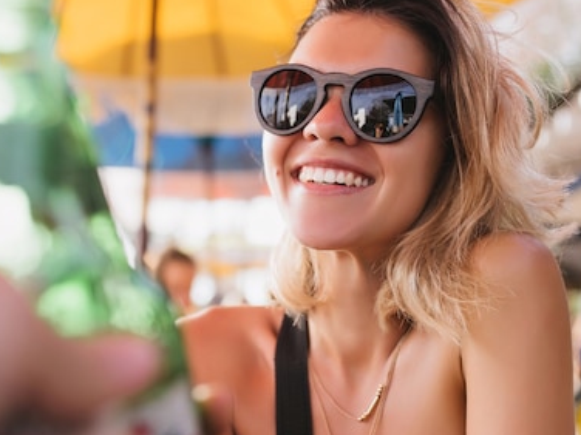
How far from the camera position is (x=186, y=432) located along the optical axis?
0.45m

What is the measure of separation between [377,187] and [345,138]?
80mm

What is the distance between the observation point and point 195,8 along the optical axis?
3.77m

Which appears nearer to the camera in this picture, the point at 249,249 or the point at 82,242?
the point at 82,242

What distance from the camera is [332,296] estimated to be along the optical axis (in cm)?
153

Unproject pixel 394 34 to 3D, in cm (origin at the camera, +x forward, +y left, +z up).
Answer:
(147, -15, 26)

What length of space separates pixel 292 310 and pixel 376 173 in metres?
0.33

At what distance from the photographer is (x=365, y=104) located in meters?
1.36

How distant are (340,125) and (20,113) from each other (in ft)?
3.06

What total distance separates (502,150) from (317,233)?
0.37 meters

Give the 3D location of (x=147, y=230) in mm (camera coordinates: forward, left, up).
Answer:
(3560, 498, -46)

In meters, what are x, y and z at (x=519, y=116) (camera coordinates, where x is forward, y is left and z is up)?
(1.58, -0.36, 0.16)

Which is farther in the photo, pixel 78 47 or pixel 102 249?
pixel 78 47

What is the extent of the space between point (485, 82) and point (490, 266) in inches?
11.1

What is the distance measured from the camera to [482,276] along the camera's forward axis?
1.40 m

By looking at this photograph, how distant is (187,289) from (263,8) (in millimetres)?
1683

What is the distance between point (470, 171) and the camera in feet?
4.89

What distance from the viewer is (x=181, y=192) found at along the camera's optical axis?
21.4ft

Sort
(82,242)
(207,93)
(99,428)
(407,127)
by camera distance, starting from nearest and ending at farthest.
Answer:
1. (99,428)
2. (82,242)
3. (407,127)
4. (207,93)

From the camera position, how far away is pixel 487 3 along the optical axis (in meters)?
1.78

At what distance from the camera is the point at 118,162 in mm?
1942

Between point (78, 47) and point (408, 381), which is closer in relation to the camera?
point (408, 381)

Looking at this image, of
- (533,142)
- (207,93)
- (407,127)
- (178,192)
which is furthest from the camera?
(178,192)
